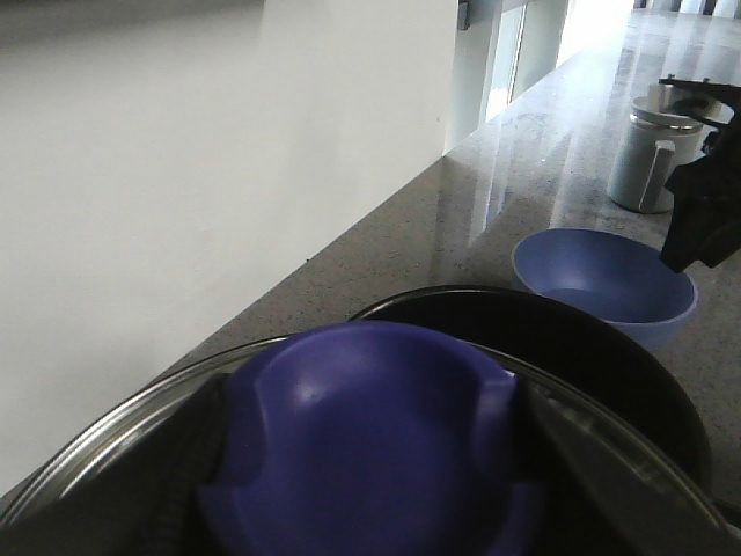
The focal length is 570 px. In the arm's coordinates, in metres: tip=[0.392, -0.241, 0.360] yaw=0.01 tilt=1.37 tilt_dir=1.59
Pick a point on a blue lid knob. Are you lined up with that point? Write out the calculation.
Blue lid knob: at (365, 445)
Where the gripper would land, going straight down: (369, 416)
Gap right in the picture ≈ 0.000 m
Gap up in the picture ≈ -0.018 m
Picture right, in the arm's axes = (cos(yaw), sin(yaw)) = (cos(0.01), sin(0.01)) = (1.000, 0.010)
Picture up, in the arm's axes = (-sin(yaw), cos(yaw)) = (-0.010, 1.000)
Move = gap right * picture right + gap up * picture up = 0.000 * (1.000, 0.010) + (-0.018) * (-0.010, 1.000) = (0.000, -0.018) m
Goal = tip + move = (0.392, -0.241) + (0.000, -0.018) = (0.392, -0.259) m
Length of the move = sqrt(0.000^2 + (-0.018)^2) = 0.018 m
Lined up (within 0.02 m)? 0.018 < 0.02, so yes
